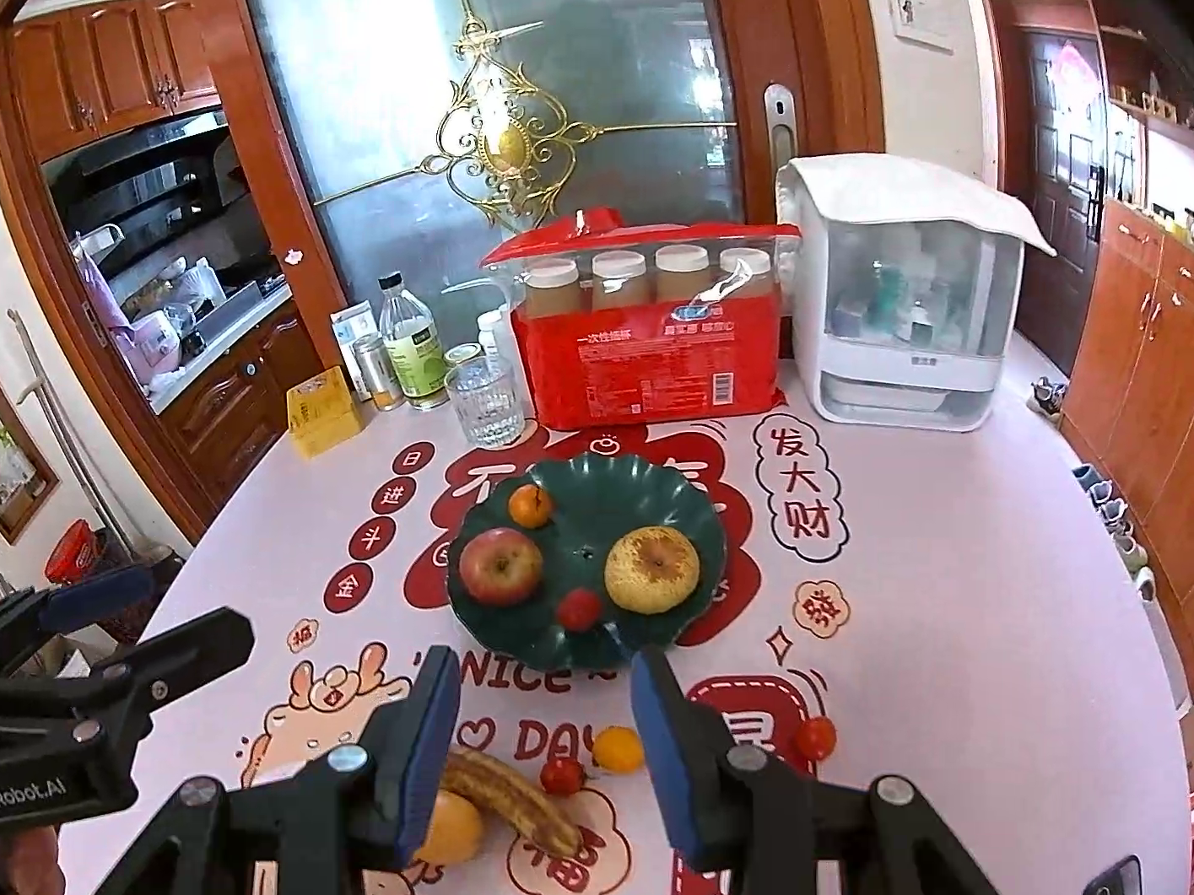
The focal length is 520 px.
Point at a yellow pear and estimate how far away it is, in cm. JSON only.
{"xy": [653, 569], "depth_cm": 36.7}
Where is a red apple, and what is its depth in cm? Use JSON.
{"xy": [501, 567], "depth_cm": 40.5}
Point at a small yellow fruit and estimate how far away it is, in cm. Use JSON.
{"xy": [619, 748], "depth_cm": 30.8}
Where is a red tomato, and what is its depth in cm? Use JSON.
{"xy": [579, 609], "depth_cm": 38.5}
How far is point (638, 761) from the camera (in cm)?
30.5
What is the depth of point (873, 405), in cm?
49.7
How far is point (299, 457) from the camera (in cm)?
70.1
